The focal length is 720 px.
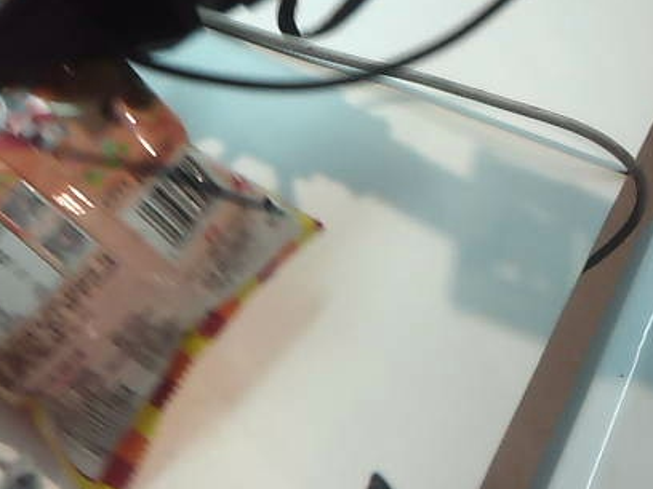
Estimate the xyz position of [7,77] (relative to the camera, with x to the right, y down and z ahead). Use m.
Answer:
(-0.102, -0.053, 0.223)

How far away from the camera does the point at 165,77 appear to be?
37.2 centimetres

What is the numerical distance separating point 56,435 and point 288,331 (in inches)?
4.37

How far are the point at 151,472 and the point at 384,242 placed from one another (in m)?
0.159

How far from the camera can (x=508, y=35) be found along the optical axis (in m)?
0.481

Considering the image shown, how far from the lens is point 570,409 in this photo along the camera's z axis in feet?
1.250

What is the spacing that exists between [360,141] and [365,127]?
0.011 metres

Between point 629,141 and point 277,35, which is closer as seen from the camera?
point 277,35

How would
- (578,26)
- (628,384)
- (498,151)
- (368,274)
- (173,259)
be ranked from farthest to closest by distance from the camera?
(578,26) > (498,151) > (628,384) > (368,274) > (173,259)

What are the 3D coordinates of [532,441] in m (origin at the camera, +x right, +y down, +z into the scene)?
(0.097, 0.093, 0.359)

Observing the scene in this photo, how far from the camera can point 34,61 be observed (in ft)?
0.725

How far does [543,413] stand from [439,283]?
7.9cm

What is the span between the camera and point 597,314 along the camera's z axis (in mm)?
421

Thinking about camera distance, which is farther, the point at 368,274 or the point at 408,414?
the point at 368,274

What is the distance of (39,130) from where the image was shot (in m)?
0.237

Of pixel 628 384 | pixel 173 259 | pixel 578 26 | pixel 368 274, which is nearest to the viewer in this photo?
pixel 173 259

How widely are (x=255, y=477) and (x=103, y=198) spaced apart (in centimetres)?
12.9

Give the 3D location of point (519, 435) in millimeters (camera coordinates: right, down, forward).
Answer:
(88, 88, 349)

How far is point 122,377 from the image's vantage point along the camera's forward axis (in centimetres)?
25.4

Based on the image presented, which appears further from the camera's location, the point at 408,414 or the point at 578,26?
the point at 578,26

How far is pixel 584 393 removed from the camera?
0.385 m

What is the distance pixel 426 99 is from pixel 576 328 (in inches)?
5.95

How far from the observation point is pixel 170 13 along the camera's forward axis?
0.211 meters
